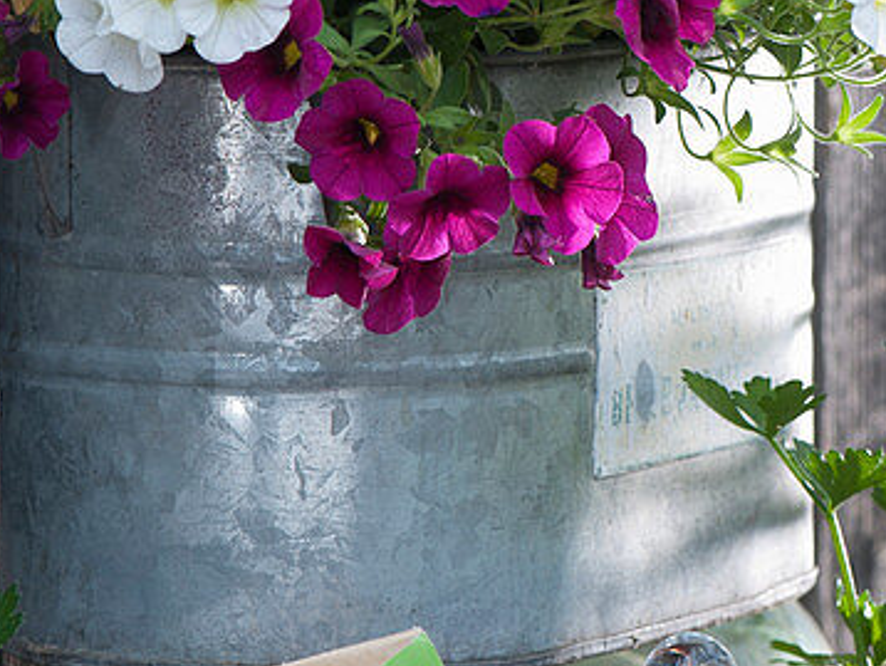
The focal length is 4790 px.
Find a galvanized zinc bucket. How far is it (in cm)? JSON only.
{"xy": [374, 436], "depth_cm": 147.4}
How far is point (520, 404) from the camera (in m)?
1.498
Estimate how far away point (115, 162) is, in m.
1.481
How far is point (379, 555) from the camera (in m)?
1.480
